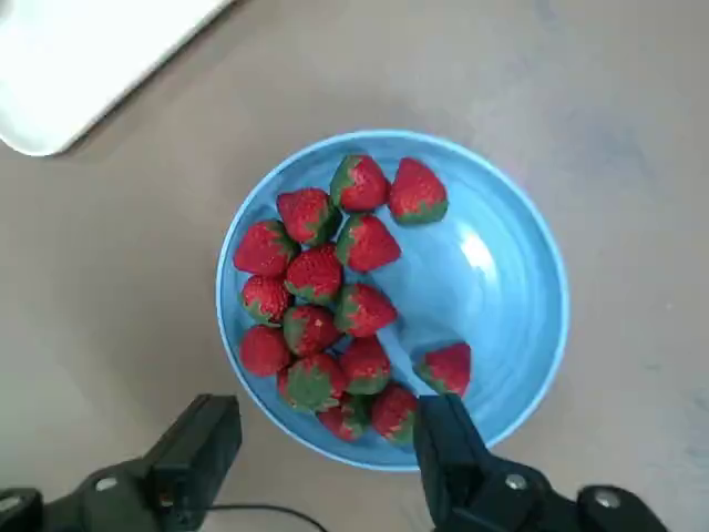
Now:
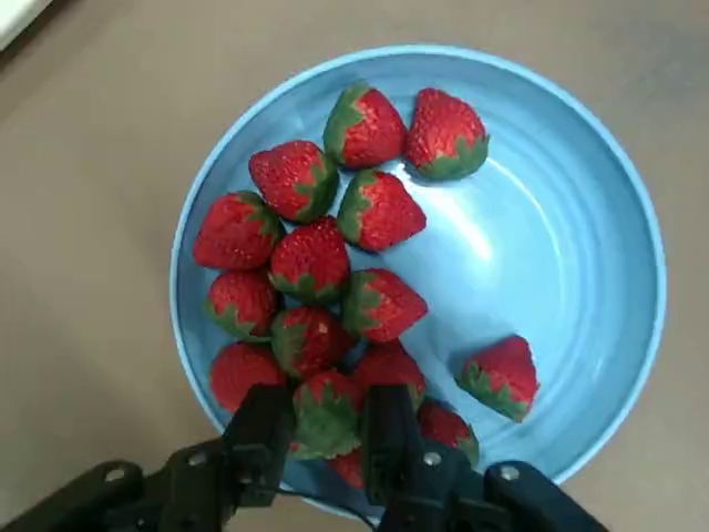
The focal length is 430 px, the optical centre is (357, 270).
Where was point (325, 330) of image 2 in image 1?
[319, 324]
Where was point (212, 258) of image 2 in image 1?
[245, 266]
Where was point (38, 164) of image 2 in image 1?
[131, 182]
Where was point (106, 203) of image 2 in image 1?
[176, 214]
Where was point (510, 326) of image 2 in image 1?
[457, 334]
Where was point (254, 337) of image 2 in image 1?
[271, 323]
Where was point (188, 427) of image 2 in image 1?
[222, 379]
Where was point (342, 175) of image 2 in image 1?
[344, 214]
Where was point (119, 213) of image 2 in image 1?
[184, 222]
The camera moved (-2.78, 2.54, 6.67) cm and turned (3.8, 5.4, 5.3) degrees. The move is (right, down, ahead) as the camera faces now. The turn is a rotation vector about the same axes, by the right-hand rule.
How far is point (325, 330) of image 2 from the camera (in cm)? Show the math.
In image 1: (319, 324)
Lens distortion: small
Corrected for the turn = (319, 324) rotated by (-3.8, -5.4, -5.3) degrees = (284, 359)
Parallax in x = 284 − 325 = -41 px
Pixels from centre = 284 − 357 = -73 px
Depth = (focal length × move right − pixels from centre × move ahead) / parallax = (430 × (-2.78) − (-73) × 6.67) / (-41) = (-1195.4 − (-486.91)) / (-41) = -708.49 / (-41) = 17.3 cm
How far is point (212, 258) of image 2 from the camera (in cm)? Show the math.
In image 1: (245, 266)
Lens distortion: small
Corrected for the turn = (245, 266) rotated by (-3.8, -5.4, -5.3) degrees = (202, 307)
Parallax in y = 307 − 258 = 49 px
Pixels from centre = 307 − 270 = 37 px
Depth = (focal length × move down − pixels from centre × move ahead) / parallax = (430 × 2.54 − 37 × 6.67) / 49 = (1092.2 − 246.79) / 49 = 845.41 / 49 = 17.3 cm
